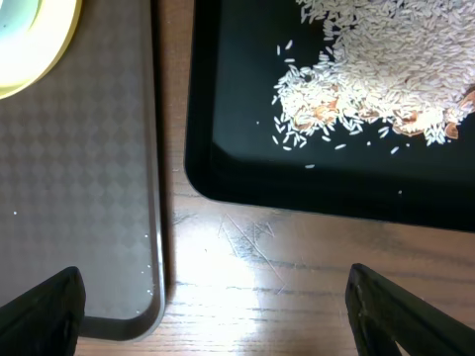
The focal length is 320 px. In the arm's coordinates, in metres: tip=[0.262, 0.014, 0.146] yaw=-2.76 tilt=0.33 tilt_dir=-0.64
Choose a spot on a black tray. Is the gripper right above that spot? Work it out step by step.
Black tray: at (450, 186)
Spot straight below the gripper: (243, 201)
Offset right in the image ≈ 0.140 m
Offset up in the image ≈ 0.012 m
Image right, in the arm's axes = (cos(yaw), sin(yaw)) = (cos(-2.76), sin(-2.76)) = (-0.928, -0.372)
Image up, in the arm's axes = (-sin(yaw), cos(yaw)) = (0.372, -0.928)
Move = offset right * image right + offset up * image up = 0.140 * (-0.928, -0.372) + 0.012 * (0.372, -0.928) = (-0.125, -0.063) m
New position = tip + move = (0.262, 0.014) + (-0.125, -0.063) = (0.137, -0.049) m
Length of the move = sqrt((-0.125)^2 + (-0.063)^2) = 0.140 m
Lined up (within 0.02 m)? 0.140 >= 0.02, so no
